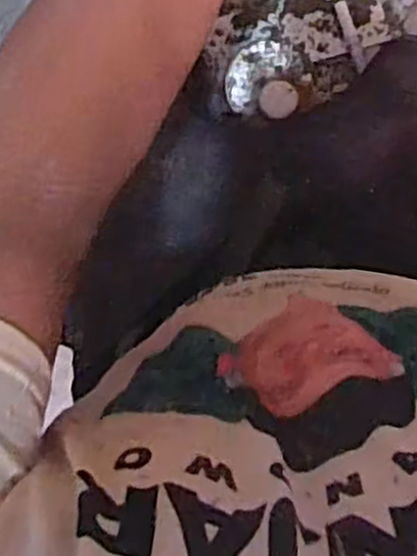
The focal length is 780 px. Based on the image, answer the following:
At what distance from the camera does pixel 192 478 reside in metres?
0.298

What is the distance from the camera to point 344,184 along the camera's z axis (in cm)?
69.7

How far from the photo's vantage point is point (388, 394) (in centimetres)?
35.5

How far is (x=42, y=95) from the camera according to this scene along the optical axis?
0.346 metres

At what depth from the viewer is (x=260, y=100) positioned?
83.0cm

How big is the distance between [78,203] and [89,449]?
4.33 inches

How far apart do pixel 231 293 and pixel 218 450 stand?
211 millimetres

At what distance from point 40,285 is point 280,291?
19.3 centimetres

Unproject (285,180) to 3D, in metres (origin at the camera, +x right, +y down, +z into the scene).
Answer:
(0.071, -0.089, 0.701)

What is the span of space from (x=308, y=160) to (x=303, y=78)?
16.6cm

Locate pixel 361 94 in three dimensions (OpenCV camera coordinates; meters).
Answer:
(0.149, -0.179, 0.732)

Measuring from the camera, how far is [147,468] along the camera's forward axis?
30.0cm

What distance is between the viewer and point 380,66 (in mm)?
748

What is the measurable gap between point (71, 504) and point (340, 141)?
0.508m

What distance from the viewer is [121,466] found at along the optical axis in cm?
30.0

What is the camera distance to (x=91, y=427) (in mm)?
336

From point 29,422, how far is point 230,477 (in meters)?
0.076

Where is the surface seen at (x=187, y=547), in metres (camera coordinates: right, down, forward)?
(-0.006, 0.084, 0.267)
